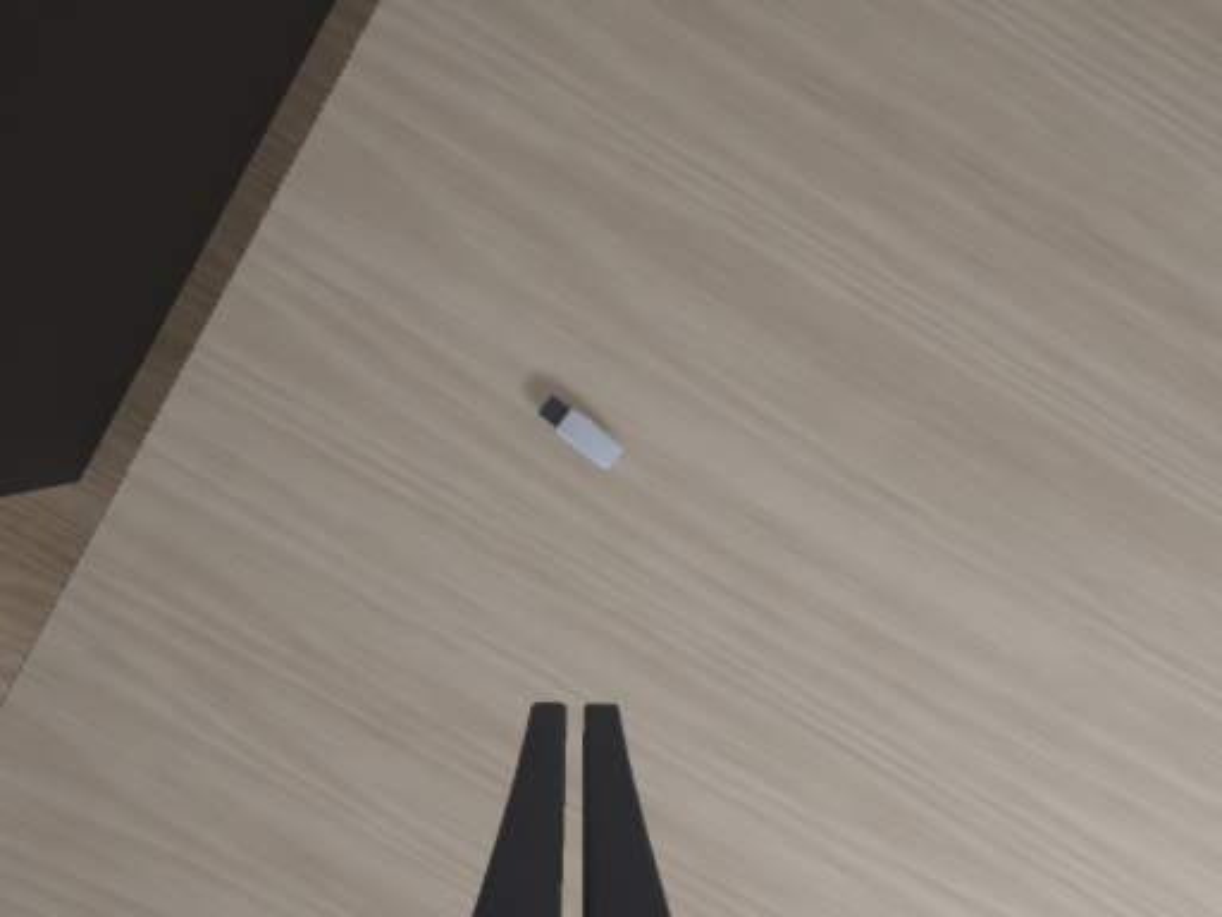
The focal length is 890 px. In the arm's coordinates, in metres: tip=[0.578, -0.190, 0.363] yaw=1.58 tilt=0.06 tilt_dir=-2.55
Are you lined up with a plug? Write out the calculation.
Plug: pixel (581, 433)
Where the gripper would land: (599, 499)
Offset right in the picture ~ -0.010 m
Offset up in the picture ~ 0.035 m
Picture right, in the arm's axes = (cos(yaw), sin(yaw)) = (cos(1.58), sin(1.58)) = (-0.009, 1.000)
Picture up, in the arm's axes = (-sin(yaw), cos(yaw)) = (-1.000, -0.009)
Move = offset right * picture right + offset up * picture up = -0.010 * (-0.009, 1.000) + 0.035 * (-1.000, -0.009) = (-0.035, -0.010) m
Goal = tip + move = (0.578, -0.190) + (-0.035, -0.010) = (0.543, -0.200) m
Length of the move = sqrt((-0.035)**2 + (-0.010)**2) = 0.036 m
Lined up (within 0.02 m)? 0.036 >= 0.02, so no
